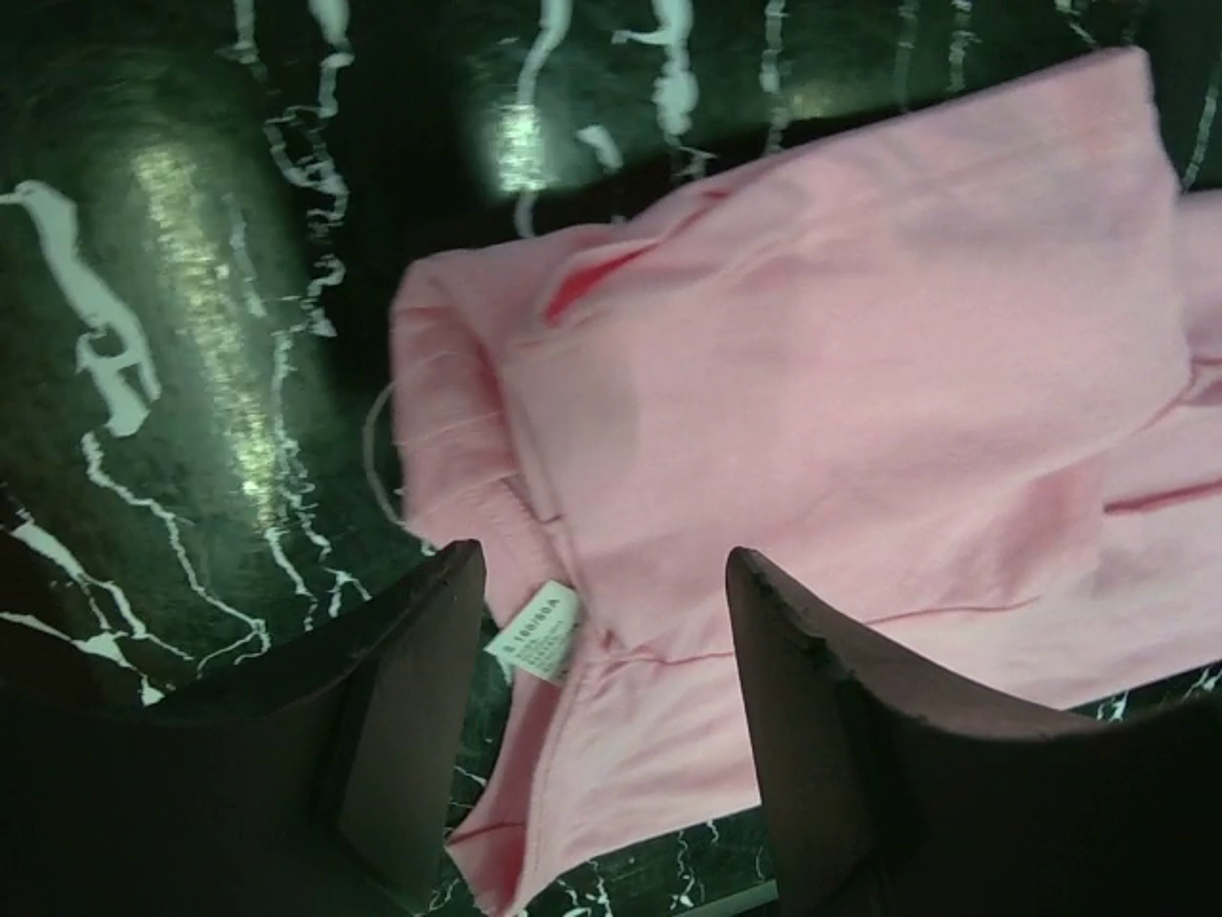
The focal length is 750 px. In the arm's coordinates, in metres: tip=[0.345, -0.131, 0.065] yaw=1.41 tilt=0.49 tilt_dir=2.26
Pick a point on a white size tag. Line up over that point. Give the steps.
White size tag: pixel (537, 640)
Spot straight below the gripper: (558, 481)
Offset right in the image ≈ -0.003 m
Offset up in the image ≈ -0.064 m
Image right, in the arm's axes = (cos(yaw), sin(yaw)) = (cos(1.41), sin(1.41)) = (0.160, 0.987)
Image up, in the arm's axes = (-sin(yaw), cos(yaw)) = (-0.987, 0.160)
Move = offset right · image right + offset up · image up = -0.003 · (0.160, 0.987) + (-0.064) · (-0.987, 0.160) = (0.063, -0.013) m
Target = tip + move = (0.345, -0.131) + (0.063, -0.013) = (0.408, -0.144) m
Length of the move = √(0.063² + (-0.013)²) = 0.064 m
Lined up before moving (within 0.02 m)? 0.064 ≥ 0.02, so no
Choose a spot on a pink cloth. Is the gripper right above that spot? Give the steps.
Pink cloth: pixel (884, 358)
Spot straight below the gripper: (558, 481)
Offset right in the image ≈ 0.088 m
Offset up in the image ≈ 0.022 m
Image right, in the arm's axes = (cos(yaw), sin(yaw)) = (cos(1.41), sin(1.41)) = (0.160, 0.987)
Image up, in the arm's axes = (-sin(yaw), cos(yaw)) = (-0.987, 0.160)
Move = offset right · image right + offset up · image up = 0.088 · (0.160, 0.987) + 0.022 · (-0.987, 0.160) = (-0.008, 0.090) m
Target = tip + move = (0.345, -0.131) + (-0.008, 0.090) = (0.337, -0.041) m
Length of the move = √((-0.008)² + 0.090²) = 0.090 m
Lined up (within 0.02 m)? 0.090 ≥ 0.02, so no
